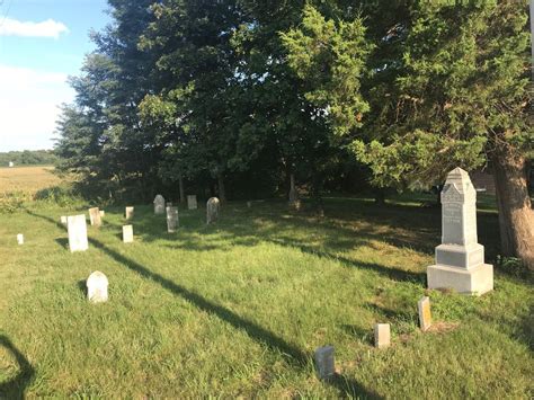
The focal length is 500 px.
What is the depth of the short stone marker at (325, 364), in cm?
466.0
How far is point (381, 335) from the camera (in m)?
5.387
